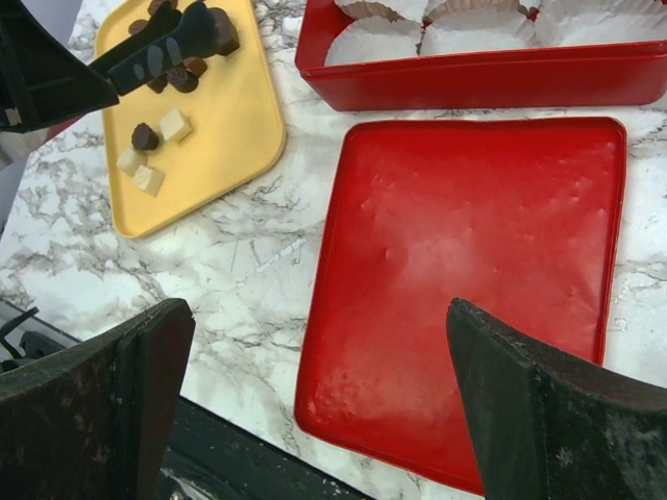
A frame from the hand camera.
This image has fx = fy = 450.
To line up with the yellow tray located at x=233, y=145, the gripper must shift left.
The distance from the fingertips to the red box located at x=604, y=75 is 24.0 cm.
The left/right gap between the gripper fingers and the red lid located at x=475, y=213 measures 10.7 cm to the right.
As far as I can tell, the yellow tray located at x=233, y=145 is 43.9 cm from the camera.
